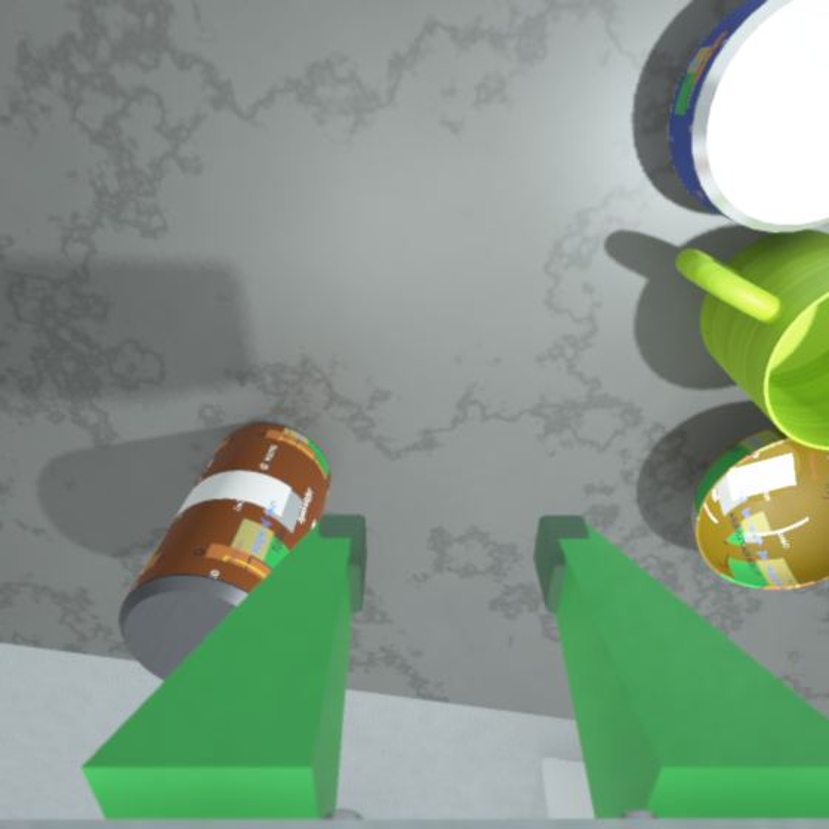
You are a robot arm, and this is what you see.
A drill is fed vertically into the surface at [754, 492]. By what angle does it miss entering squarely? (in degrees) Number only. 0
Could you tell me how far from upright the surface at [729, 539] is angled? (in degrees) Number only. 39
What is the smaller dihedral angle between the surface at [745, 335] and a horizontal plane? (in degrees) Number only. 90
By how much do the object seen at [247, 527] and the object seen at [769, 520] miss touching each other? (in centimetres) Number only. 18.9
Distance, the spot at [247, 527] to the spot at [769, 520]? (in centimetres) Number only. 28.1
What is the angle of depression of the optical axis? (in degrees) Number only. 61
